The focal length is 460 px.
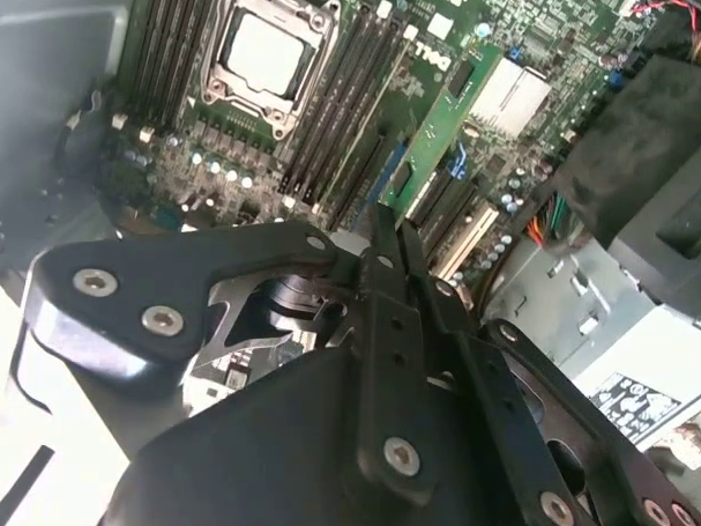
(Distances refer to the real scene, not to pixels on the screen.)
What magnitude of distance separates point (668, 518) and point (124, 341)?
0.322ft

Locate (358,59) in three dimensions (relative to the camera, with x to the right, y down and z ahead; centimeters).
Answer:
(0.6, -13.7, 30.5)

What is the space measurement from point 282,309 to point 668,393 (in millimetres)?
251

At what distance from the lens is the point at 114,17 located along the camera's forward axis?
293 millimetres

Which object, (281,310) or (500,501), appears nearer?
(500,501)

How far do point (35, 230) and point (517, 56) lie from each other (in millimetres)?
328

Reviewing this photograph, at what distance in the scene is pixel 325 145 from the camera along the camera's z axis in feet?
1.12

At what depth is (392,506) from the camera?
0.06 meters

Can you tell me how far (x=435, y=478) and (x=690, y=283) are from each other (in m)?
0.21

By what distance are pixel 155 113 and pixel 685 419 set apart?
401mm

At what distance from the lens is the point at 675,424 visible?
0.27 meters

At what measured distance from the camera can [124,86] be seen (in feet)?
1.08

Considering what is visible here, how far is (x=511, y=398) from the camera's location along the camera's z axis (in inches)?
3.51

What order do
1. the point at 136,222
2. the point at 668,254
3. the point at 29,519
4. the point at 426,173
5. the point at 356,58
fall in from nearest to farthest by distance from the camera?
the point at 426,173
the point at 668,254
the point at 356,58
the point at 136,222
the point at 29,519

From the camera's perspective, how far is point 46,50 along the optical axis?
0.25 metres

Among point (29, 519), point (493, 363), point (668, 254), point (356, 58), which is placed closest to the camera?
point (493, 363)

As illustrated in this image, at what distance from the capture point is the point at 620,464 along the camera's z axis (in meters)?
0.09

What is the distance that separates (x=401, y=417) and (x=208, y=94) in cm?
31.3

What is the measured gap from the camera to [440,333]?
111mm

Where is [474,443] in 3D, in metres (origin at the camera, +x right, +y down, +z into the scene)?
(0.022, 0.032, 0.082)

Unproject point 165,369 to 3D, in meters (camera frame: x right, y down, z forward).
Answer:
(-0.028, 0.016, 0.070)

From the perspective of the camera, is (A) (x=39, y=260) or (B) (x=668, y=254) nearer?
(A) (x=39, y=260)

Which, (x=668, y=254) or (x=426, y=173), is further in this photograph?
(x=668, y=254)
